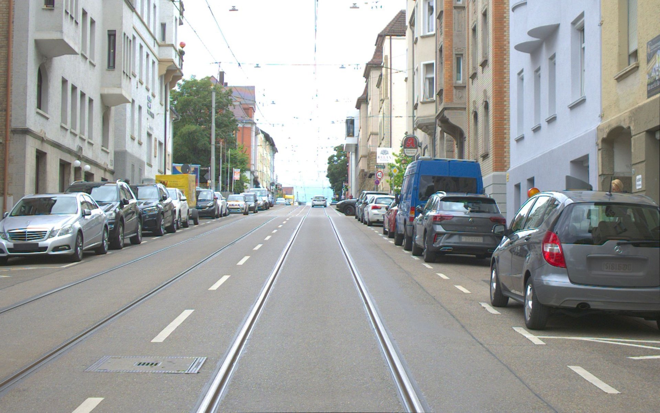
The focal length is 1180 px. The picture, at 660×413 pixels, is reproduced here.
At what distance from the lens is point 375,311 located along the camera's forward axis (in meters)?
14.9

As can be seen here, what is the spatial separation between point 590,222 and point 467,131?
36029 millimetres

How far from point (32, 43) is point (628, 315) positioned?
92.1ft

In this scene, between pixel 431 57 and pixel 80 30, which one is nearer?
pixel 80 30

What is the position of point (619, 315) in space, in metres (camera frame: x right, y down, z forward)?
(3.24, 1.24, 13.06)

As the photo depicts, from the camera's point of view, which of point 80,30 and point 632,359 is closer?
point 632,359

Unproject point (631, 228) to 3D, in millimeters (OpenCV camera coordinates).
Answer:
(3458, 292, 13428)

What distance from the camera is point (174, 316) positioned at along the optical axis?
13.8 meters

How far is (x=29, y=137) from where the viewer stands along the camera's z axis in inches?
1462

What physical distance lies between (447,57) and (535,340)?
1807 inches

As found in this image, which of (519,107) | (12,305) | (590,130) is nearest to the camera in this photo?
(12,305)

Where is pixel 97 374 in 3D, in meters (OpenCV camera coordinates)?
(-1.87, 1.38, 9.55)

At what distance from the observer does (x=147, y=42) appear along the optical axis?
2342 inches

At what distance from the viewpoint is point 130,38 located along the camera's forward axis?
49958 millimetres

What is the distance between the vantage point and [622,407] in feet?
28.1

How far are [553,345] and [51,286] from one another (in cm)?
857

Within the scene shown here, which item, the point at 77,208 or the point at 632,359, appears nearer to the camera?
the point at 632,359

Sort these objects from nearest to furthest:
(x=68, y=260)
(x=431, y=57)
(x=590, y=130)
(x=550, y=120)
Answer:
1. (x=68, y=260)
2. (x=590, y=130)
3. (x=550, y=120)
4. (x=431, y=57)

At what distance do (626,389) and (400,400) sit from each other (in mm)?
2050

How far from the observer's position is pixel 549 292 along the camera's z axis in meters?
12.9

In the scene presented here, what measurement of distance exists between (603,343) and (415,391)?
4081mm

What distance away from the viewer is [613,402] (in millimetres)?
8796

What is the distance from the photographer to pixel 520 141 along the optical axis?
38.8 meters
